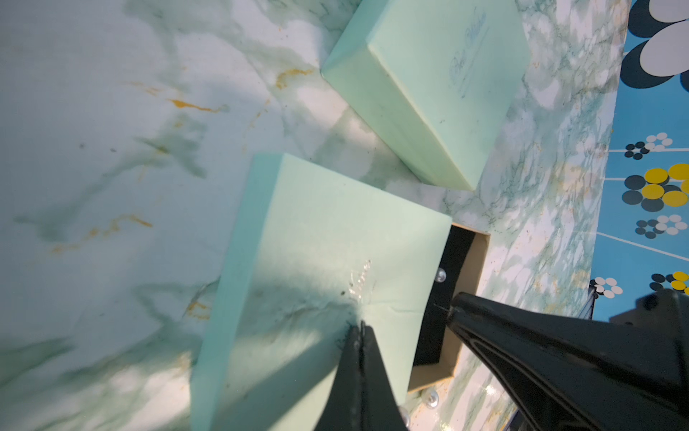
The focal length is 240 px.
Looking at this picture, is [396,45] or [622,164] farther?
[622,164]

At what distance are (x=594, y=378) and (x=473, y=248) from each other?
0.073 meters

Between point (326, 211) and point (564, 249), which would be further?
point (564, 249)

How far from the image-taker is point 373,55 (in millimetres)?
84

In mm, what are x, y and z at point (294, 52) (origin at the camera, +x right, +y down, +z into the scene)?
(-24, -60, 101)

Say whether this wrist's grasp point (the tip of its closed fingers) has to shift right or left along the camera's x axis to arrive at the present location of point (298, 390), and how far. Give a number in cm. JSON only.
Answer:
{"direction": "left", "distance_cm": 1.9}

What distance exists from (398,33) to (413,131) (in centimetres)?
3.8

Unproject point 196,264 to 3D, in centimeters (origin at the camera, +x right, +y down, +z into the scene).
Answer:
(-5.9, 2.1, 9.1)

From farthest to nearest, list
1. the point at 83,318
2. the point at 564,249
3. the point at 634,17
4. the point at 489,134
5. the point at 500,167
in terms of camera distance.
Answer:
the point at 634,17 → the point at 564,249 → the point at 500,167 → the point at 489,134 → the point at 83,318

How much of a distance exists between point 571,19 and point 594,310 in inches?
24.64

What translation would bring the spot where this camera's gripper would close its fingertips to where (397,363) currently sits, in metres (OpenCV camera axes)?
(0.022, 0.019, 0.019)

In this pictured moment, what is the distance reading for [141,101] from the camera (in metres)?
0.077

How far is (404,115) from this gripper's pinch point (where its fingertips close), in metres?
0.090

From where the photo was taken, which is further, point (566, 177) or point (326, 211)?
point (566, 177)

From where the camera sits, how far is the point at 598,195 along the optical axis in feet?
1.527

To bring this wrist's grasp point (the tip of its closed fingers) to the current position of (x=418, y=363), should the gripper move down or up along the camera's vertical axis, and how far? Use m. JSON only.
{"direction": "down", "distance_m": 0.039}

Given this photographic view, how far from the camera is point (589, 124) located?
36.2 cm

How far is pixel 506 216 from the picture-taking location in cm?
23.9

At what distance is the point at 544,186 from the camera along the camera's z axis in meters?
0.289

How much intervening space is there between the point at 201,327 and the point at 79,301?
0.120 ft

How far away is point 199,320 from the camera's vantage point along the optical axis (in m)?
0.094

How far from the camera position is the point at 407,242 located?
106mm

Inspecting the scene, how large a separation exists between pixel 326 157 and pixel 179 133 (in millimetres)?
58

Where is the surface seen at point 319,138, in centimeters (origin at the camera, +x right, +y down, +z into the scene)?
(-1.5, -3.0, 11.3)

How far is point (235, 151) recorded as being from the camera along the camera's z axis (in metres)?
0.093

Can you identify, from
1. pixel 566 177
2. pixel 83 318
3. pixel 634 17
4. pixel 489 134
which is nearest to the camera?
pixel 83 318

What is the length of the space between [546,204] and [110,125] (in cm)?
39.0
